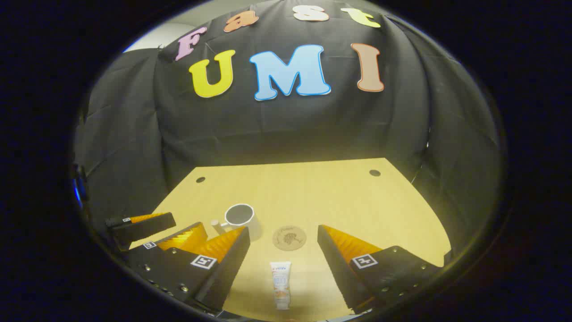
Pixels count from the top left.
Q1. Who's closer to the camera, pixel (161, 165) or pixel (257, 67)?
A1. pixel (257, 67)

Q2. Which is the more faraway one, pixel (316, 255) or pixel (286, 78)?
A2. pixel (286, 78)

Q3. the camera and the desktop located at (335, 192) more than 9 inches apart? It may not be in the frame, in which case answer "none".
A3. yes

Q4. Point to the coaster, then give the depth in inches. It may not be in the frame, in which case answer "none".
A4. (289, 237), 13 inches

